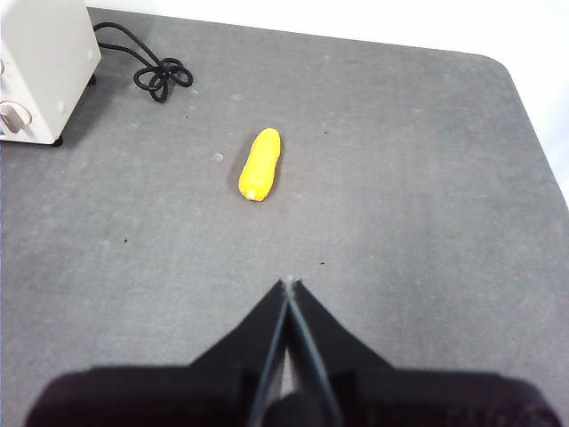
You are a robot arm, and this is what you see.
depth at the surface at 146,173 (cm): 55.9
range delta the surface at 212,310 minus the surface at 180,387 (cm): 40.2
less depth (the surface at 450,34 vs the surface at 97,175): surface at 97,175
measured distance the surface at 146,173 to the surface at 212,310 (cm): 22.5
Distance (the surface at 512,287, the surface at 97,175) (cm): 56.7
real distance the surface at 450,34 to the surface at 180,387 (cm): 90.0
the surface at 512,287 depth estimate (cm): 51.6
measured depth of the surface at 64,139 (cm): 57.9
